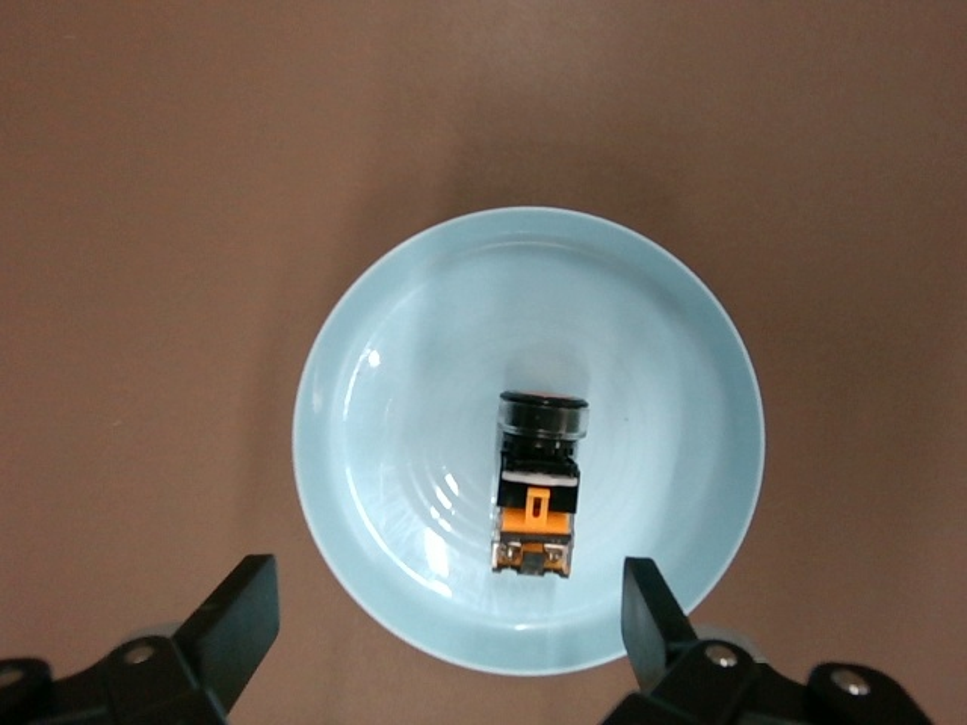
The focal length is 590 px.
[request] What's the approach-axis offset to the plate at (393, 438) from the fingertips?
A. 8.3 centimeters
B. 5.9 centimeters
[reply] A.
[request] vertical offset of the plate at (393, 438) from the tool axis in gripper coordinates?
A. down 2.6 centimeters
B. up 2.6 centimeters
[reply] B.
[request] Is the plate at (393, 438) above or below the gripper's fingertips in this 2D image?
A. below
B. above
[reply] B.
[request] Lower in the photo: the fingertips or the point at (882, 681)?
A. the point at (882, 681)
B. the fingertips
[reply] A.
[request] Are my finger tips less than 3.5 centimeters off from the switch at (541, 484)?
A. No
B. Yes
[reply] A.
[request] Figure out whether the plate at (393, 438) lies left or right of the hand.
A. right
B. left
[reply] B.
